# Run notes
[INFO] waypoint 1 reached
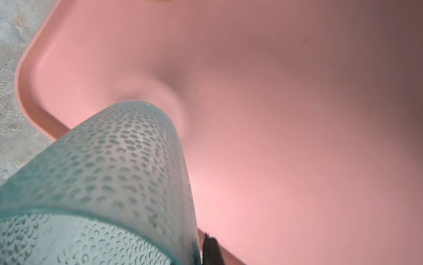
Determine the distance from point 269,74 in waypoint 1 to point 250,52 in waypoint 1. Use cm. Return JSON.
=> {"result_cm": 2}
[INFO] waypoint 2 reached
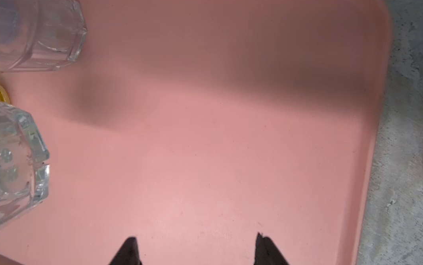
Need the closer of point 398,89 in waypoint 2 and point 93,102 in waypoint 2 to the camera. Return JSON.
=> {"result": "point 398,89 in waypoint 2"}
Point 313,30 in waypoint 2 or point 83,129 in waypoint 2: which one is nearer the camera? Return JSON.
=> {"result": "point 313,30 in waypoint 2"}
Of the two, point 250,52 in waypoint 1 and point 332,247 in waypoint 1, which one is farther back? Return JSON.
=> {"result": "point 332,247 in waypoint 1"}
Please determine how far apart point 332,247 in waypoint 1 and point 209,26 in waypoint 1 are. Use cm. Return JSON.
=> {"result_cm": 19}
